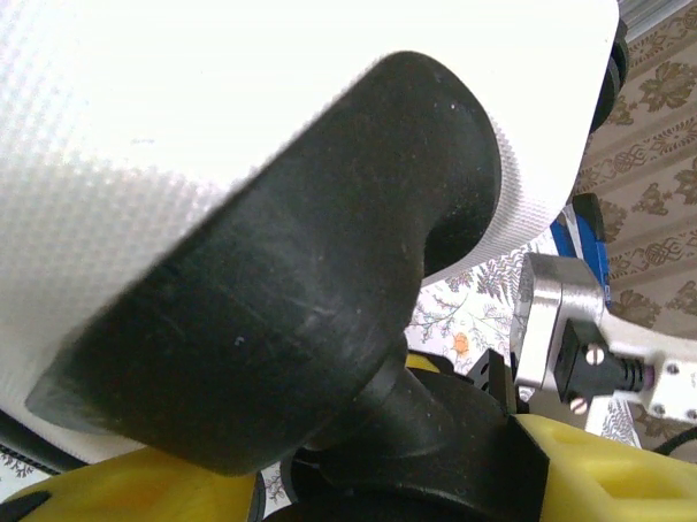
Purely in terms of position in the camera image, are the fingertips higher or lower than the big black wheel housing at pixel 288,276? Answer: Lower
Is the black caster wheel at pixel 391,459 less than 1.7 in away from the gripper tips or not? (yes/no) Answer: Yes
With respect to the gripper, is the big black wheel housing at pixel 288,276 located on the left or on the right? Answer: Left
